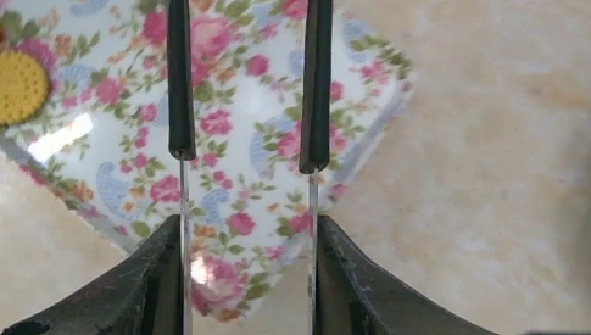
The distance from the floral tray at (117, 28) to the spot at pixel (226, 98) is 8.8 centimeters.
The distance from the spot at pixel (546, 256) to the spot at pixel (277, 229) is 17.8 centimeters.
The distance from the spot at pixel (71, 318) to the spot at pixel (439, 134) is 32.0 centimeters.
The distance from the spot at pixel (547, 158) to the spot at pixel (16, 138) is 35.2 centimeters.
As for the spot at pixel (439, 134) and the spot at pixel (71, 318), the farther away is the spot at pixel (439, 134).
